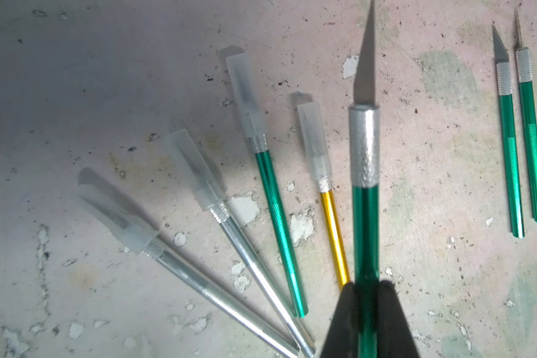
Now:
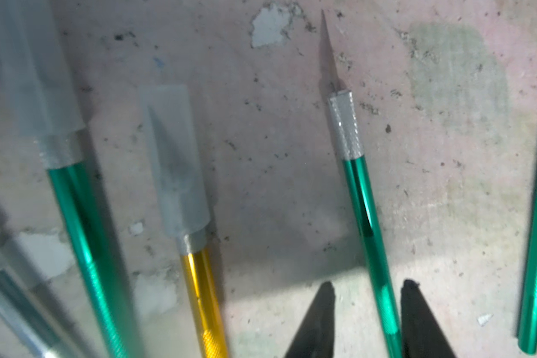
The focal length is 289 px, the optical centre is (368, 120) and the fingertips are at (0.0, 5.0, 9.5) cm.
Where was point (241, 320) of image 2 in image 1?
[349, 238]
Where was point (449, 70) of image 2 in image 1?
[442, 74]
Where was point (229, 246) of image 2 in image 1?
[340, 191]
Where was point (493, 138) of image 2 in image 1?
[473, 108]
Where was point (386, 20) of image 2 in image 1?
[407, 54]
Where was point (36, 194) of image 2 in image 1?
[240, 173]
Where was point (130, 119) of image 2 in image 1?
[286, 125]
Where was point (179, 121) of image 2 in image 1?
[312, 122]
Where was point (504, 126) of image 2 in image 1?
[477, 100]
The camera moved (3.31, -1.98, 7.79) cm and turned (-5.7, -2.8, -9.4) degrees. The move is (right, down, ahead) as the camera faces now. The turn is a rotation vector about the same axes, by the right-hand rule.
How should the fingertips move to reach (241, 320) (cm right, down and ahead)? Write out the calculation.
In image 1: (349, 238)
Lens distortion: small
With the camera's turn undone = (349, 238) rotated by (5.7, 2.8, 9.4) degrees = (348, 202)
Shift in y = 202 - 320 = -118 px
Pixels from centre = 202 - 120 = 82 px
Depth = (focal length * move down - pixels from centre * move ahead) / shift = (289 * (-1.98) - 82 * 7.79) / (-118) = (-572.22 - 638.78) / (-118) = -1211 / (-118) = 10.3 cm
Right of the camera ≈ -4.5 cm
Down from the camera ≈ 6.7 cm
From the fingertips = (right, down, depth) - fingertips = (-4.5, 6.7, 10.3) - (0.0, 5.0, 9.5) = (-4.5, 1.7, 0.8) cm
Would the fingertips close on that exact spot? maybe
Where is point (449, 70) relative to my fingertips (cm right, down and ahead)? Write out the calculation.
In image 1: (442, 74)
Lens distortion: small
With the camera's turn undone = (442, 74) rotated by (5.7, 2.8, 9.4) degrees = (468, 58)
Shift in x = 468 - 449 = 19 px
Pixels from centre = 468 - 368 = 100 px
Depth = (focal length * move right - pixels from centre * move ahead) / shift = (289 * 3.31 - 100 * 7.79) / 19 = (956.59 - 779) / 19 = 177.59 / 19 = 9.3 cm
Right of the camera = (x - centre x) * depth / focal length = (449 - 368) * 9.3 / 289 = 2.6 cm
Down from the camera = (y - centre y) * depth / focal length = (70 - 120) * 9.3 / 289 = -1.6 cm
From the fingertips = (right, down, depth) - fingertips = (2.6, -1.6, 9.3) - (0.0, 5.0, 9.5) = (2.6, -6.6, -0.2) cm
Would the fingertips close on that exact spot? no
